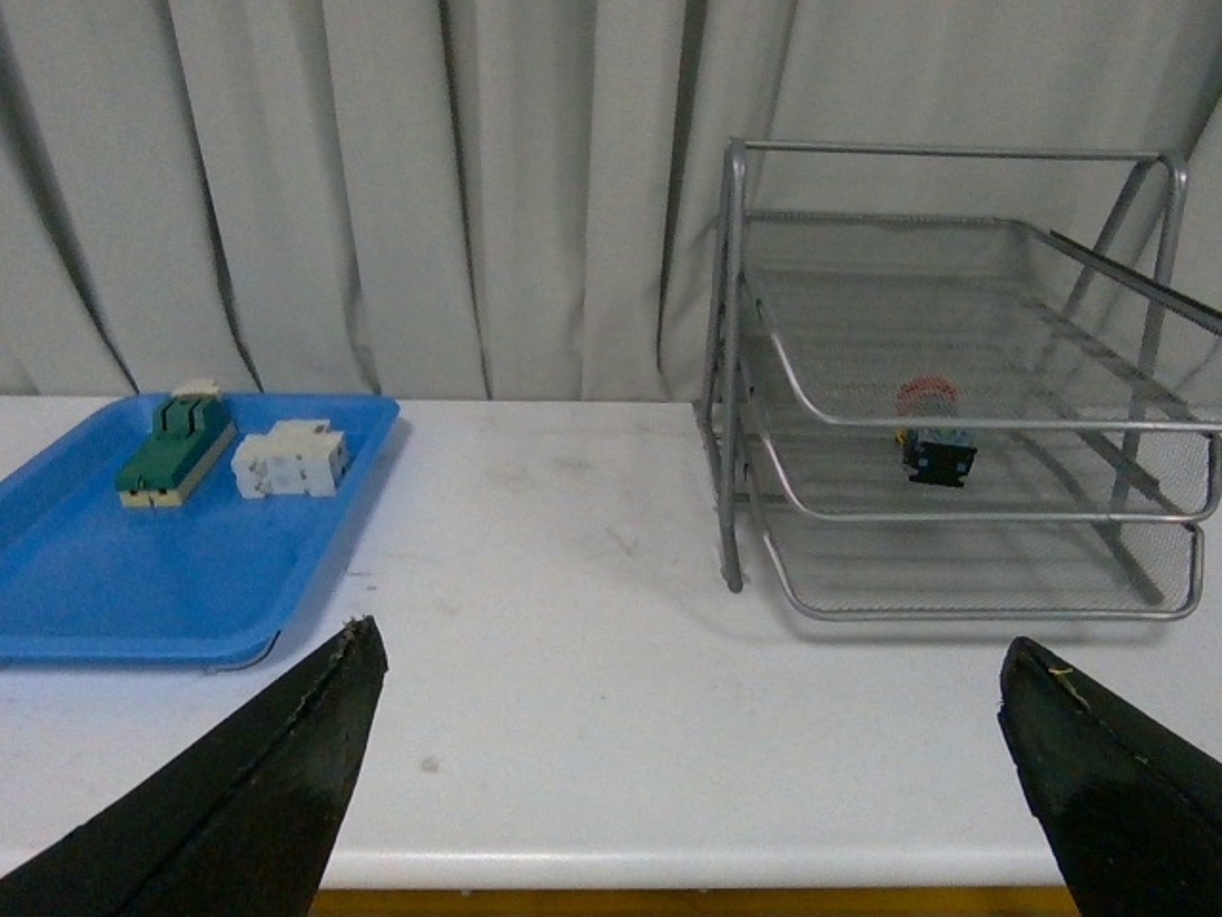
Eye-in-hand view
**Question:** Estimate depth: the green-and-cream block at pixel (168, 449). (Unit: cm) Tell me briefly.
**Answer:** Close to 60.6 centimeters.

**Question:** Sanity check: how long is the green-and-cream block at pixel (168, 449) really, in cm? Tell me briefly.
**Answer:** It's about 11.8 centimeters long.

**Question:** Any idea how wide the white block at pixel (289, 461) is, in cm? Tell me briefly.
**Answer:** The white block at pixel (289, 461): about 8.6 centimeters.

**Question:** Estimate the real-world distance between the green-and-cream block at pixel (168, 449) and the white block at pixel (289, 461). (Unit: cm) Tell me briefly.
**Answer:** Somewhere around 10.9 centimeters.

